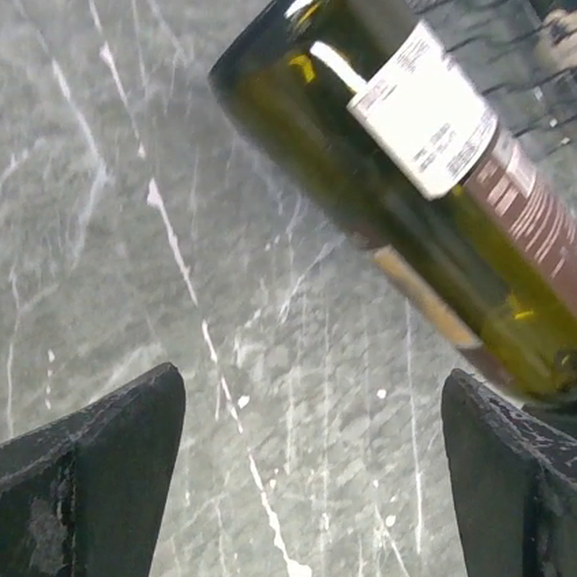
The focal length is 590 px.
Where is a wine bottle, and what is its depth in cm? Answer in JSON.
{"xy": [347, 94], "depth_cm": 19.4}
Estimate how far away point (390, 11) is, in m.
0.196
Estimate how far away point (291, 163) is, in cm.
21.7
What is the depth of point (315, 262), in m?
0.474
